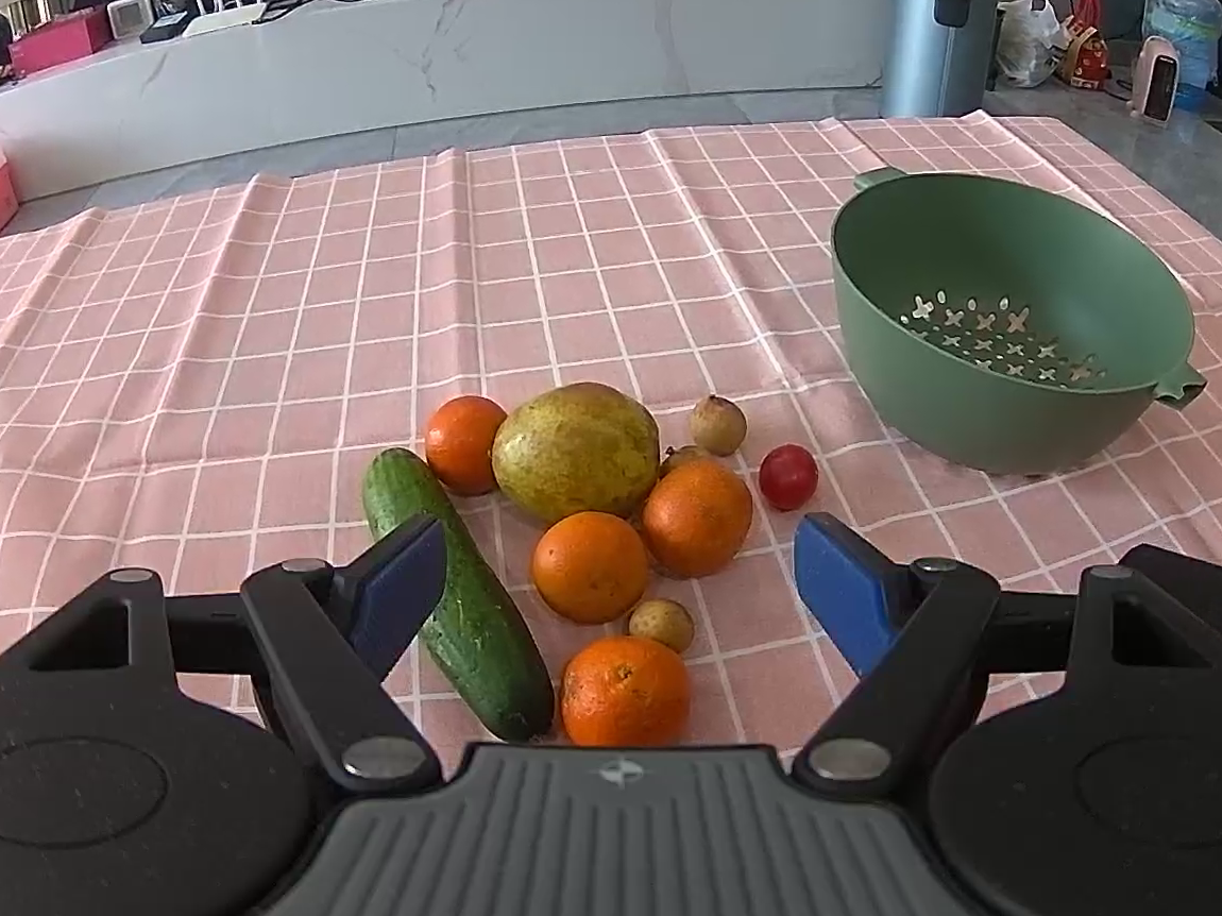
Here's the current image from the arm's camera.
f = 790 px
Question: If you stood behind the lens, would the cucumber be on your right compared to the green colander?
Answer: no

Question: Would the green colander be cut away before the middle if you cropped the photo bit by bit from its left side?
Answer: no

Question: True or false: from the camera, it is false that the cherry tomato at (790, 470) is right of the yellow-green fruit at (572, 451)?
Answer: false

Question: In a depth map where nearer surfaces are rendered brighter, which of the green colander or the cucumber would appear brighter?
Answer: the cucumber

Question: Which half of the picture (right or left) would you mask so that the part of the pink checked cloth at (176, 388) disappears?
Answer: left

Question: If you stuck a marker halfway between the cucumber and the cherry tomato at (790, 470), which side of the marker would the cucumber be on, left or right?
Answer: left

